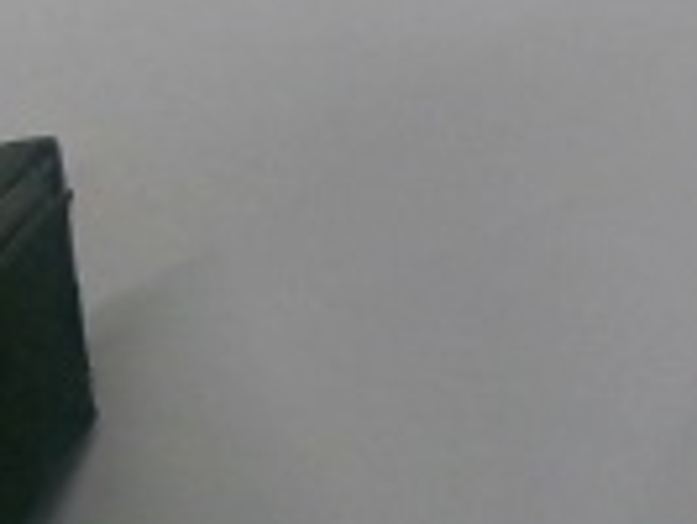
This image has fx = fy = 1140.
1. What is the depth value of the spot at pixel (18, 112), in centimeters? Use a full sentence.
The distance between the lens and the spot at pixel (18, 112) is 12.3 centimeters.
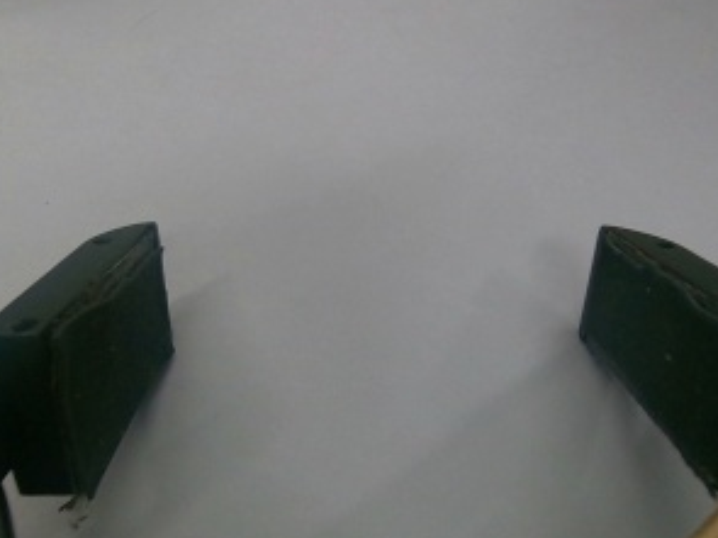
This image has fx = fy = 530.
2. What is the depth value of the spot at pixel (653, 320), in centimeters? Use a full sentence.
The distance between the lens and the spot at pixel (653, 320) is 7.5 centimeters.
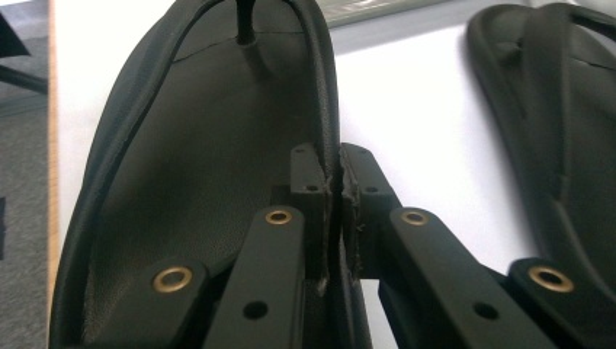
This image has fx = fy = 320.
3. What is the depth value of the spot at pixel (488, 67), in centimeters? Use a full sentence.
The distance between the lens and the spot at pixel (488, 67) is 24.7 centimeters.
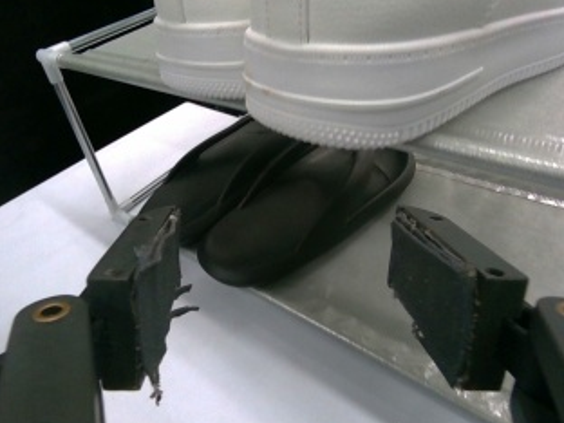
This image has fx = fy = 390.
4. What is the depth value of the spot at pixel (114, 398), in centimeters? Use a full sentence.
The distance between the lens and the spot at pixel (114, 398) is 28.5 centimeters.
